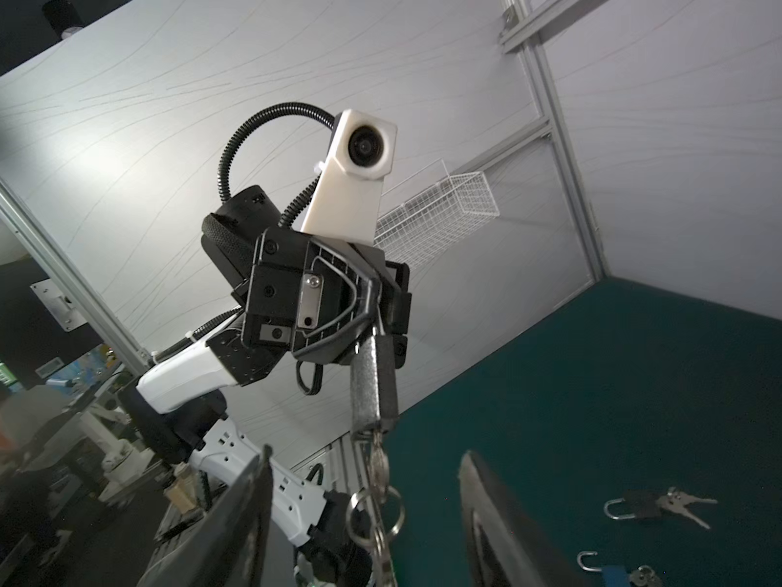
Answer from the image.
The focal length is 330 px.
Input: What is the depth gap between the gripper fingertips and the silver padlock at column 372, row 386, along the approach direction only?
1) 25 mm
2) 14 mm
Output: 1) 25 mm
Input: In the wrist camera image, what side-to-side and up-down translation aligns the tool tip with the silver padlock at column 372, row 386 in millimetres?
Output: Right: 3 mm and up: 7 mm
